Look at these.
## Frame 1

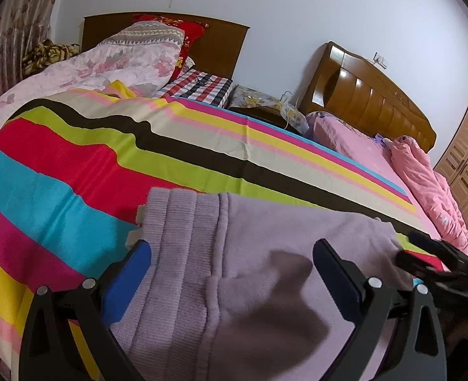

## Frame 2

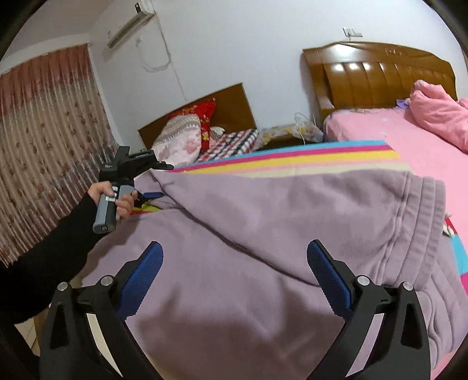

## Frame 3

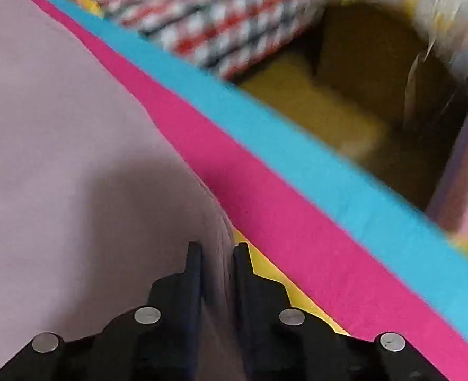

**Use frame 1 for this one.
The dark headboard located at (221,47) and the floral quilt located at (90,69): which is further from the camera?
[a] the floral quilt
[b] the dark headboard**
b

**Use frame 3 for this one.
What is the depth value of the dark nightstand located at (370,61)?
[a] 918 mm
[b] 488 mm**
a

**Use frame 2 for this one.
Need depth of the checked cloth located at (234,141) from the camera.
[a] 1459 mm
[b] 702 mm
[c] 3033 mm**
a

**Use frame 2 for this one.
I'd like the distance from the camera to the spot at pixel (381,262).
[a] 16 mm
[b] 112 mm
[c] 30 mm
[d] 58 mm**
b

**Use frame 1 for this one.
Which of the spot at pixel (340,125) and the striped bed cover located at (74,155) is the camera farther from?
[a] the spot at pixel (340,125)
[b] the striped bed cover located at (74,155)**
a

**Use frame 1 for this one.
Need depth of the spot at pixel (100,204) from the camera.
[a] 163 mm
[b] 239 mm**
a

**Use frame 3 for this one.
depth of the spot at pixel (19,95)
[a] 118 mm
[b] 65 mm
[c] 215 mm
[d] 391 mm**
c

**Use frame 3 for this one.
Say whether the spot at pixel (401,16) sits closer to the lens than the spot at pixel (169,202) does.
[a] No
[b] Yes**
a

